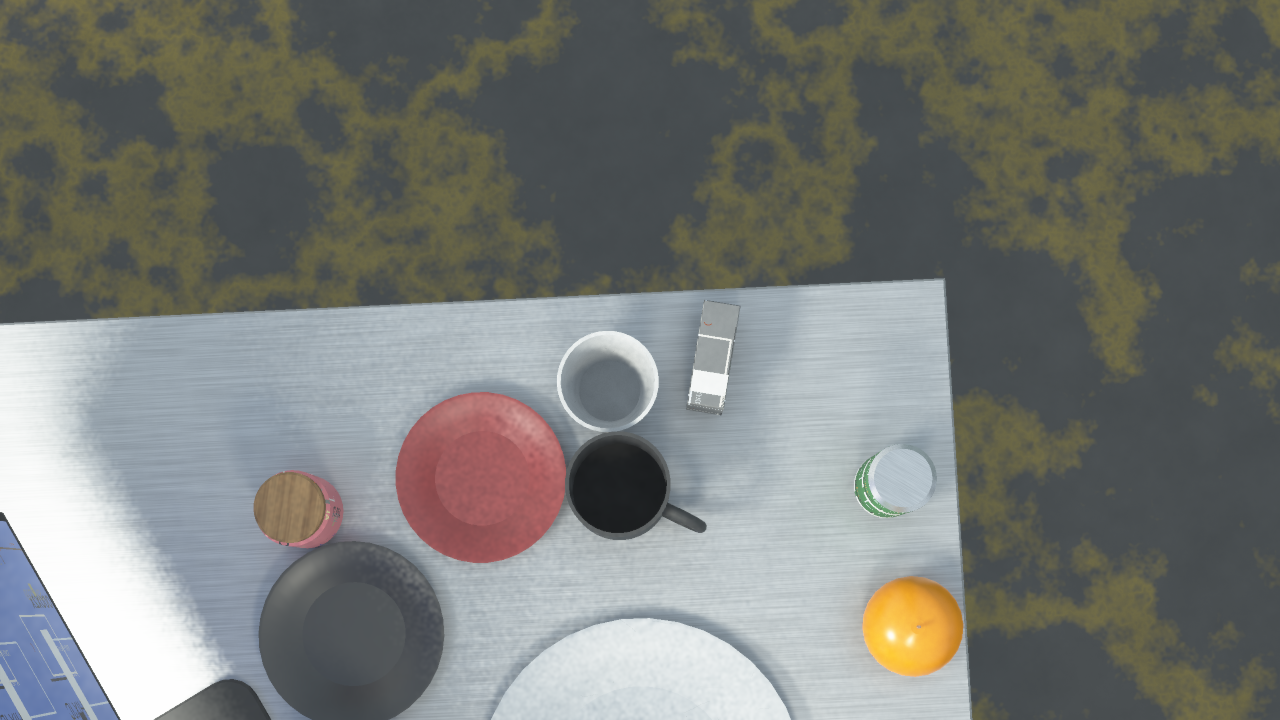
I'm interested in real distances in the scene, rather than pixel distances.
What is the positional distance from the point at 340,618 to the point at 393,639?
47mm

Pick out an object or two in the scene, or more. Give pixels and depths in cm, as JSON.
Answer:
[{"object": "jar", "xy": [298, 509], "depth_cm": 179.8}, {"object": "plate", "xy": [351, 633], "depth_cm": 188.7}]

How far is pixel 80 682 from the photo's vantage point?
1.72 m

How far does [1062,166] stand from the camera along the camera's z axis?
8.361ft

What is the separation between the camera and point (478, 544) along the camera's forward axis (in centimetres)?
188.5

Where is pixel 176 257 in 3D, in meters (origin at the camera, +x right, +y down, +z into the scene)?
(-0.513, -0.113, 2.542)

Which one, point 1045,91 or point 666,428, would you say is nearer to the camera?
point 666,428

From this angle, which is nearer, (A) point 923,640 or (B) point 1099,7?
(A) point 923,640

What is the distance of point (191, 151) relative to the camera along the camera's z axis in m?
2.55

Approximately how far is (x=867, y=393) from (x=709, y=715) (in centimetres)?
29.6

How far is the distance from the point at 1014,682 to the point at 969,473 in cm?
23.1

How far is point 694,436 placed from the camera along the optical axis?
1.91 metres

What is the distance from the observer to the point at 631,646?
73.83 inches

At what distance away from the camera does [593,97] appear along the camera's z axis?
8.394 ft

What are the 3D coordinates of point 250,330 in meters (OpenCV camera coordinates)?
(-0.325, -0.025, 1.917)

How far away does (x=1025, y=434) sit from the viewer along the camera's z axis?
2.52 metres

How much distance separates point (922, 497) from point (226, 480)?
57.7 cm

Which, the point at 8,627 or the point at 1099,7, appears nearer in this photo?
the point at 8,627
